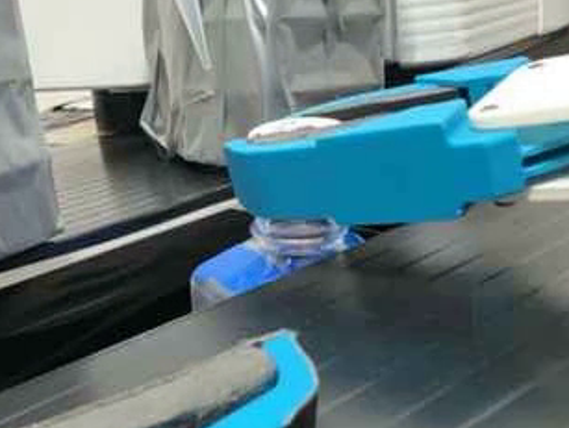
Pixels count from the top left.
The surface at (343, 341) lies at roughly 24 centimetres from the camera.
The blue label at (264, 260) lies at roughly 34 centimetres from the camera.
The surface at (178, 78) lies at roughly 49 centimetres from the camera.
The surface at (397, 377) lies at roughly 21 centimetres from the camera.
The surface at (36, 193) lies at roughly 35 centimetres from the camera.
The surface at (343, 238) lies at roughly 34 centimetres from the camera.
